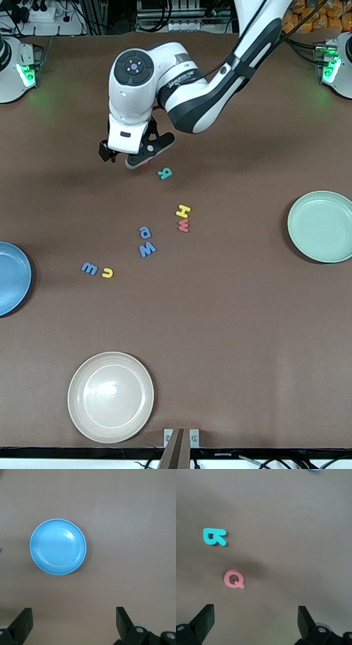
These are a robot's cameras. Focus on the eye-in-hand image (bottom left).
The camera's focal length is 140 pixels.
In the photo, the blue plate located at (57, 547) is found to the left of the gripper.
The blue plate located at (57, 547) lies ahead of the gripper tips, along the gripper axis, by 14.1 in.
To point right at the blue plate located at (57, 547), the image-frame shift for the gripper is up.
